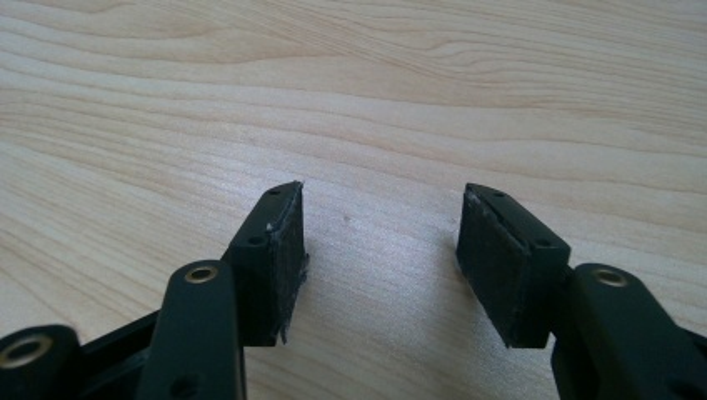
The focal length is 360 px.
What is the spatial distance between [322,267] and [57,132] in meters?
0.113

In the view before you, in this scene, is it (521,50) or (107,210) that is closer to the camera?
(107,210)

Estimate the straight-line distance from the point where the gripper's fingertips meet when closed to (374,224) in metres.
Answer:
0.004

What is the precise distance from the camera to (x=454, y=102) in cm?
14.3

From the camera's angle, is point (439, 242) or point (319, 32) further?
point (319, 32)

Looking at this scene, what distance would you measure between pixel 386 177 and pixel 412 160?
12mm

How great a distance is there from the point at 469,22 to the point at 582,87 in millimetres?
58

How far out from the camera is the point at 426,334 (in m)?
0.099

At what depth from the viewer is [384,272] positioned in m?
0.108

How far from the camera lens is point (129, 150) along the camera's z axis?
13.0 cm

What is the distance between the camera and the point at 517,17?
171 mm

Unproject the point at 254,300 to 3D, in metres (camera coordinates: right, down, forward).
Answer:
(-0.019, 0.020, 0.070)

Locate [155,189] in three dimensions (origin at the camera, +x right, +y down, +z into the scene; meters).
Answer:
(-0.067, -0.004, 0.122)

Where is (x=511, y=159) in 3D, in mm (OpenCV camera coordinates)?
(57, -14, 129)

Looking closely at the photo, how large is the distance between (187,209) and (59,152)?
0.056m

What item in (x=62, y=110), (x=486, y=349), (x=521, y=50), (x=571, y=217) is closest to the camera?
(x=486, y=349)

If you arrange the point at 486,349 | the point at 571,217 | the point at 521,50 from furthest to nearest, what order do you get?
the point at 521,50, the point at 571,217, the point at 486,349

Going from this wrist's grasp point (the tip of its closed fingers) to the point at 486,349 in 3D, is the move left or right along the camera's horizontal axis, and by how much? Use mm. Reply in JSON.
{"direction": "right", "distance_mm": 27}

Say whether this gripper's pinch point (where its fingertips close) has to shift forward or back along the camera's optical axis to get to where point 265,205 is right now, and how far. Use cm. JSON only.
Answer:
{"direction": "back", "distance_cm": 3.0}

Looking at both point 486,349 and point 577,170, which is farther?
point 577,170

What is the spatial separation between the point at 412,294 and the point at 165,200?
8.5 cm

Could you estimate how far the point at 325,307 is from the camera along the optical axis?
103 mm

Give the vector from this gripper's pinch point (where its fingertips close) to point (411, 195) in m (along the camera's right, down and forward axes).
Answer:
(0.011, -0.008, 0.009)

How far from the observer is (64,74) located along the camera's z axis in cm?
14.9

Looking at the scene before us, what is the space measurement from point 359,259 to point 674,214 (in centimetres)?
10.6

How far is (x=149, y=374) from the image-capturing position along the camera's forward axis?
4.6cm

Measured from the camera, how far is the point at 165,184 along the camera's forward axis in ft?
0.404
